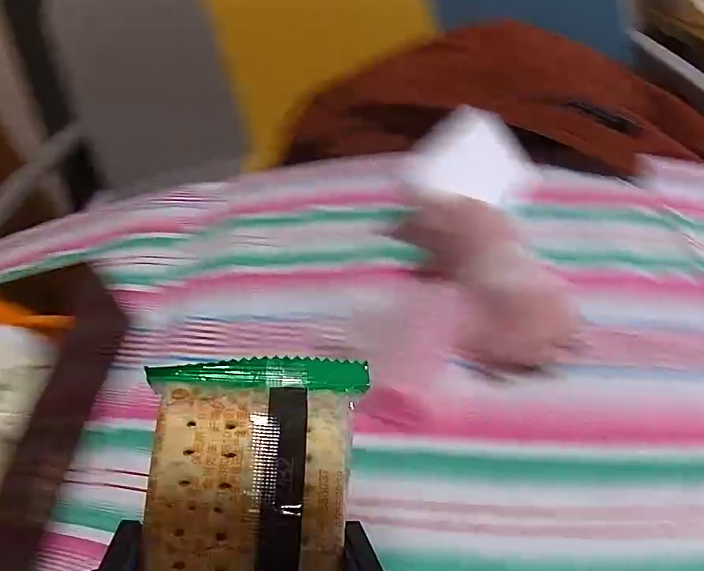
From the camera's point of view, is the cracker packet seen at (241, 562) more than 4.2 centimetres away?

yes

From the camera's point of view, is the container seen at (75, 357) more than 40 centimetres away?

no

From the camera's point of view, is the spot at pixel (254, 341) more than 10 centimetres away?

yes

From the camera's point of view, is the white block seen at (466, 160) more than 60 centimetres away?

no

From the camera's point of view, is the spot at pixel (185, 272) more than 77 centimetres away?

no

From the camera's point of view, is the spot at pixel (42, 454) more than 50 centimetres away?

no

